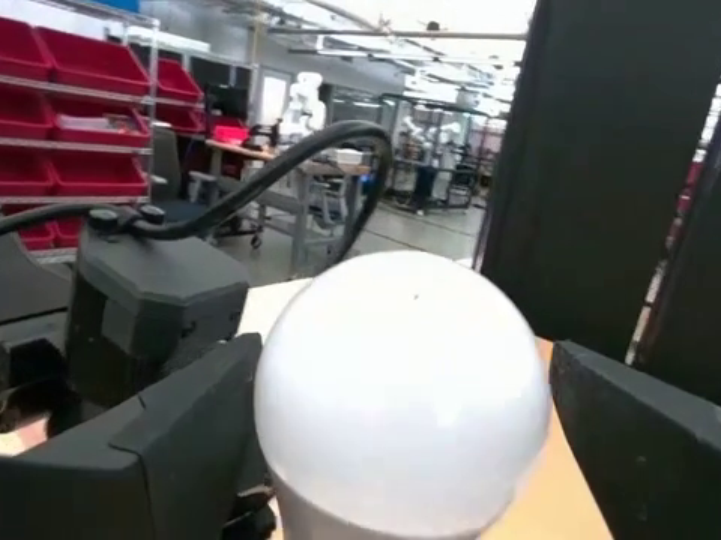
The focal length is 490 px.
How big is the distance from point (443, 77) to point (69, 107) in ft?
13.737

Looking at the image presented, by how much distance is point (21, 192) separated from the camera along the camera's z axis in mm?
2695

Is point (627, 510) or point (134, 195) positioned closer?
point (627, 510)

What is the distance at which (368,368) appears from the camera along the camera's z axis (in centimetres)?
8.3

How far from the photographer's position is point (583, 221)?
1.180 metres

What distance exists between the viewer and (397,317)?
0.089 meters

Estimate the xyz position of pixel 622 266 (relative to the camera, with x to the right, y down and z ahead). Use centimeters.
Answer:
(61.5, -0.9, 112.9)

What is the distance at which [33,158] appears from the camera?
108.58 inches

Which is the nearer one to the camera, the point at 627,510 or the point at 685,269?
the point at 627,510

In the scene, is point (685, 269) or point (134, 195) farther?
point (134, 195)

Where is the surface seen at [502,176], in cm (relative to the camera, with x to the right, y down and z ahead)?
(38.8, -25.6, 132.3)

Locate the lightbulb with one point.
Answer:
[406, 338]

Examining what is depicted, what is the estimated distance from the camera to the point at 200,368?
0.277 feet

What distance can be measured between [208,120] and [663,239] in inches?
141.99

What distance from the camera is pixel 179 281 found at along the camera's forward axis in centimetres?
18.6

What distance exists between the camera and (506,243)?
1327 millimetres

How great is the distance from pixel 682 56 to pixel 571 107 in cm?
24.1

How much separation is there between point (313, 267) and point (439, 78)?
332.9 cm
